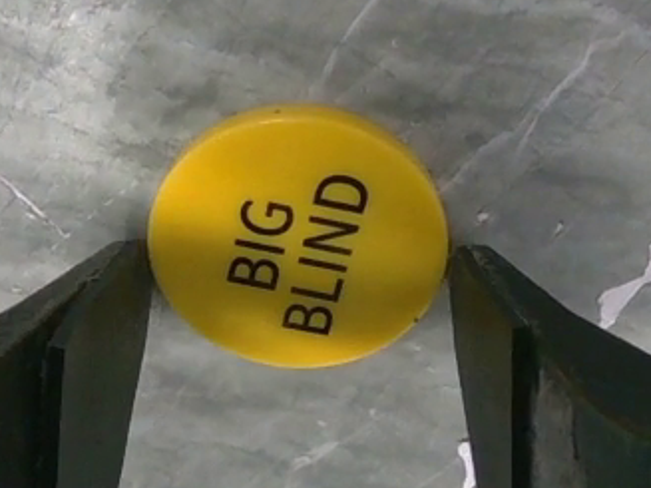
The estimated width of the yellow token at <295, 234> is 49 mm.
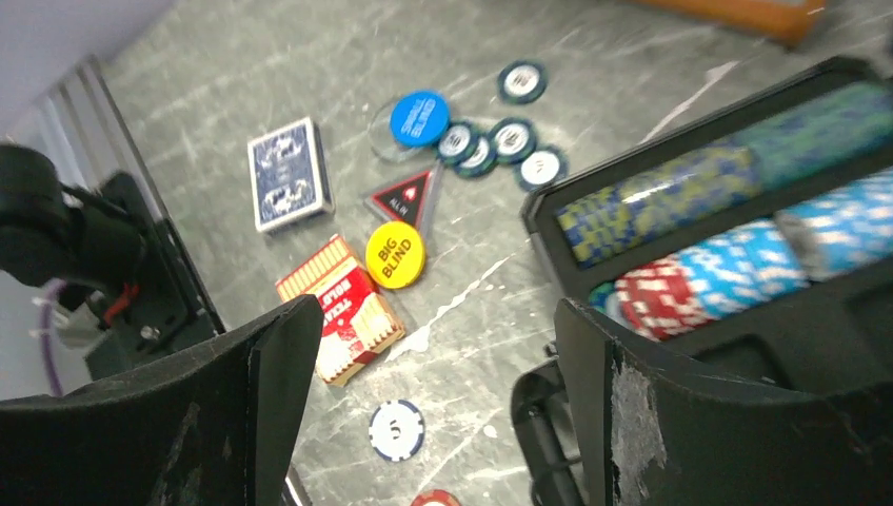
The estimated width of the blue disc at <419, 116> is 50 mm.
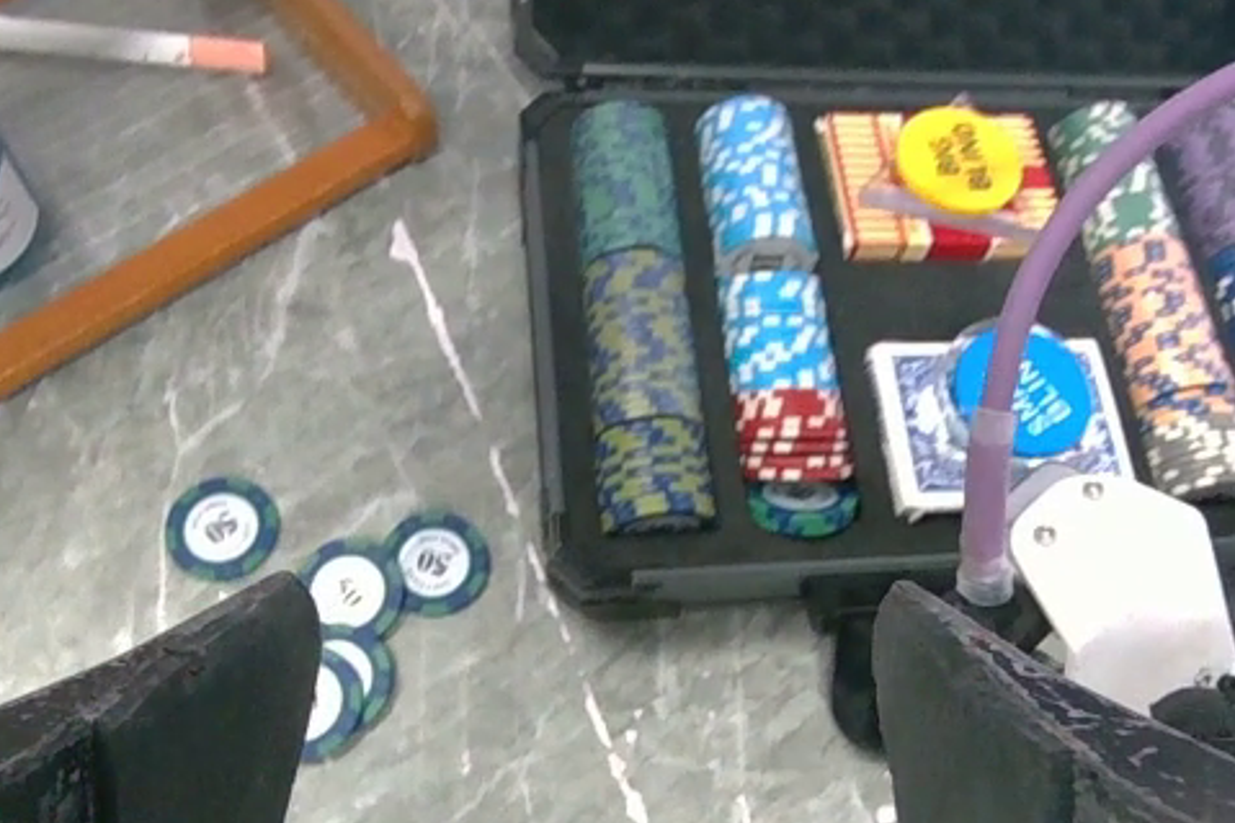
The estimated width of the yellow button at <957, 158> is 49 mm.
